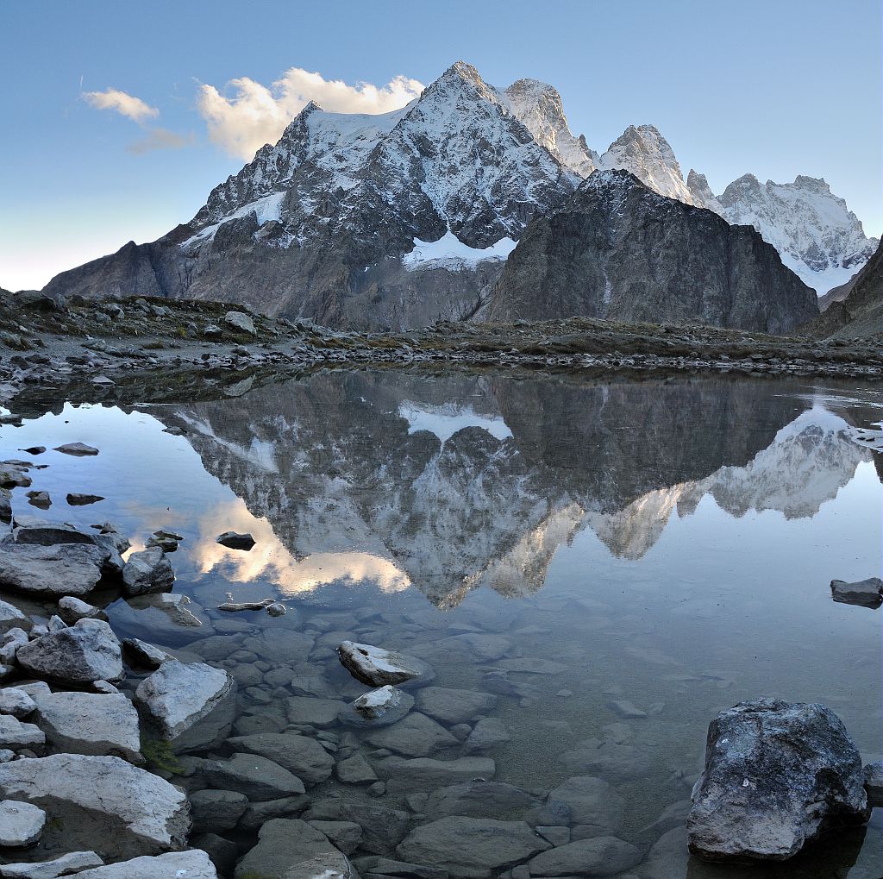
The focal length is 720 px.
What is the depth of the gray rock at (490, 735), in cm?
443.8
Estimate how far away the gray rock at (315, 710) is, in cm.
470.3
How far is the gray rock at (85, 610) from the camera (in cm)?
581.2
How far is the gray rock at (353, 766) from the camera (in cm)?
409.0
